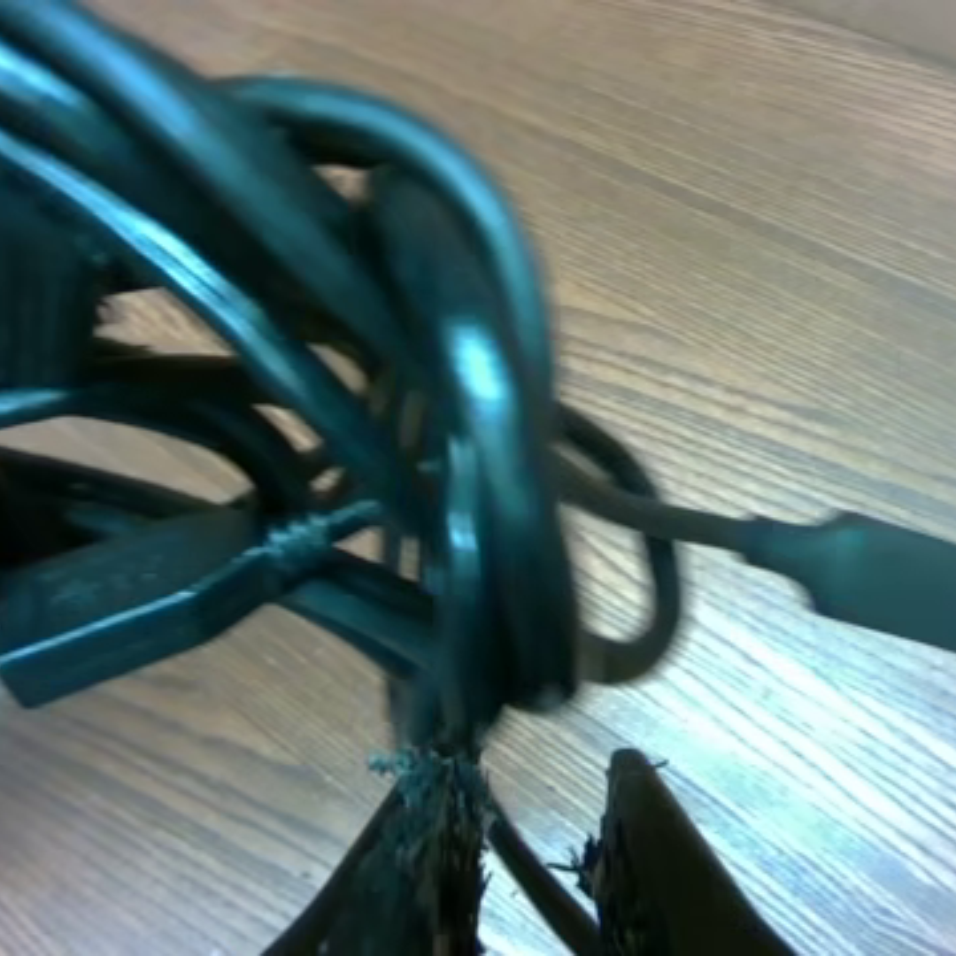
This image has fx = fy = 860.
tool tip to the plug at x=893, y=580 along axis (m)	0.025
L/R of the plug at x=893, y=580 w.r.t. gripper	right
